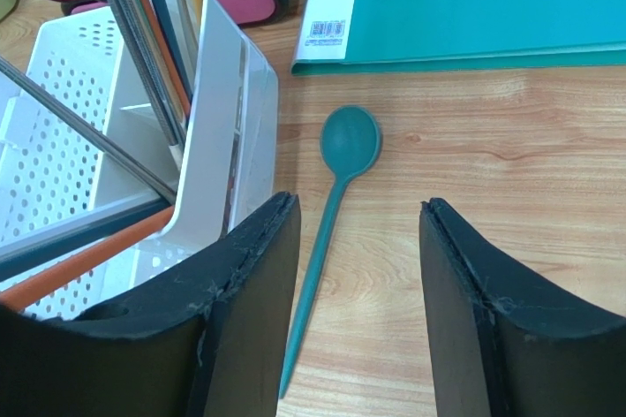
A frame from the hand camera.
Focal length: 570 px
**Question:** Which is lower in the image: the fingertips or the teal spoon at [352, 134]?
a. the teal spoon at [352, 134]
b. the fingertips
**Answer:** b

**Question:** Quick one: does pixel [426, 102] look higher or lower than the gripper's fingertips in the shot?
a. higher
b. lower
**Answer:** a

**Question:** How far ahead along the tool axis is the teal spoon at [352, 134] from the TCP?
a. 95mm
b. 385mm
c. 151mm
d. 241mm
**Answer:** c

